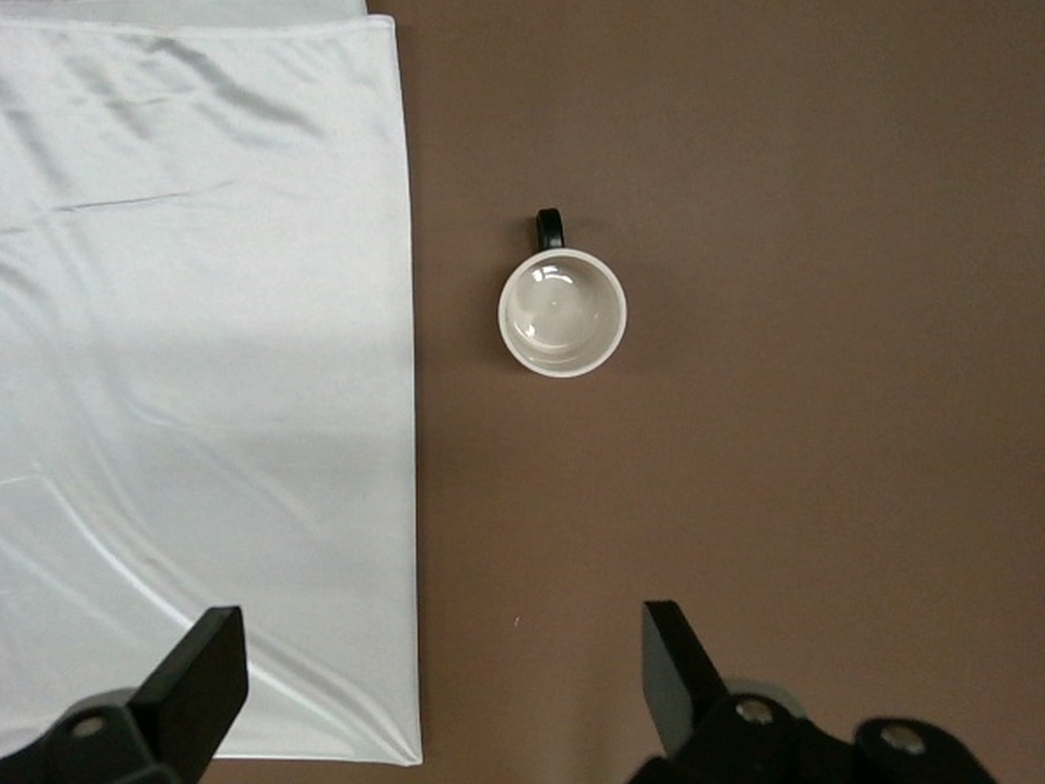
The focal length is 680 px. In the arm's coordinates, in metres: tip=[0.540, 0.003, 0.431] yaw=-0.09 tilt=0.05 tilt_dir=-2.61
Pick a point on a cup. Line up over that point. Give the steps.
Cup: pixel (561, 308)
Going straight down, the gripper lands at: (493, 363)
Gap right in the image: about 0.059 m
Gap up in the image: about 0.047 m
Image right, in the arm's axes = (cos(yaw), sin(yaw)) = (cos(-0.09), sin(-0.09)) = (0.996, -0.090)
Image up, in the arm's axes = (-sin(yaw), cos(yaw)) = (0.090, 0.996)
Move = gap right * image right + gap up * image up = 0.059 * (0.996, -0.090) + 0.047 * (0.090, 0.996) = (0.063, 0.042) m
Goal = tip + move = (0.540, 0.003) + (0.063, 0.042) = (0.603, 0.045) m
Distance to move = sqrt(0.063^2 + 0.042^2) = 0.076 m
Already lined up (within 0.02 m)? 0.076 >= 0.02, so no
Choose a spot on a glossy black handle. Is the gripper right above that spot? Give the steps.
Glossy black handle: pixel (549, 226)
Going straight down, the gripper lands at: (493, 363)
Gap right in the image: about 0.047 m
Gap up in the image: about 0.115 m
Image right, in the arm's axes = (cos(yaw), sin(yaw)) = (cos(-0.09), sin(-0.09)) = (0.996, -0.090)
Image up, in the arm's axes = (-sin(yaw), cos(yaw)) = (0.090, 0.996)
Move = gap right * image right + gap up * image up = 0.047 * (0.996, -0.090) + 0.115 * (0.090, 0.996) = (0.057, 0.110) m
Goal = tip + move = (0.540, 0.003) + (0.057, 0.110) = (0.597, 0.113) m
Distance to move = sqrt(0.057^2 + 0.110^2) = 0.124 m
Lined up (within 0.02 m)? 0.124 >= 0.02, so no
